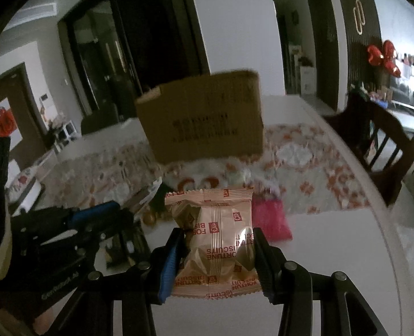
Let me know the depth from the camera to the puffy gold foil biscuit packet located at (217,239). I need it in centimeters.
It's 9.8 centimeters away.
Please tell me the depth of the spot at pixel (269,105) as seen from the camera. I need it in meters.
Roughly 0.549 meters from the viewpoint.
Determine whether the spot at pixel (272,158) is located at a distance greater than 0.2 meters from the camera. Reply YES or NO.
YES.
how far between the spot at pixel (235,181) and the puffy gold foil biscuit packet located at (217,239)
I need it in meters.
0.188 meters
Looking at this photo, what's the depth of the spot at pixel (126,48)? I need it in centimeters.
Its depth is about 127.9 centimeters.
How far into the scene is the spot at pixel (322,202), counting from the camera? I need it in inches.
Maybe 8.4 inches.
